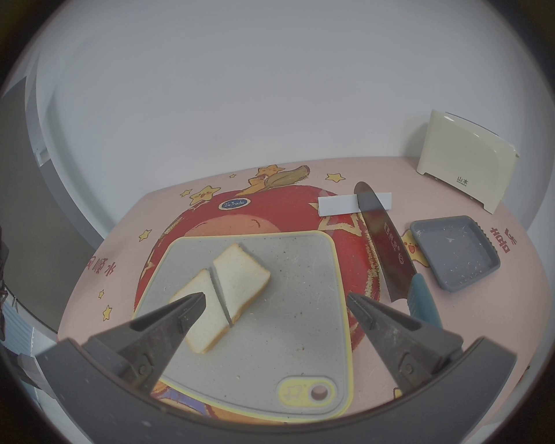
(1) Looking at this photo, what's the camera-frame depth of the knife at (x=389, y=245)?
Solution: 118 mm
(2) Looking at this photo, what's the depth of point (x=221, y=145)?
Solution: 370 mm
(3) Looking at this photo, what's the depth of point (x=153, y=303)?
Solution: 147 mm
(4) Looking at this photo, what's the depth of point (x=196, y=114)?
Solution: 311 mm
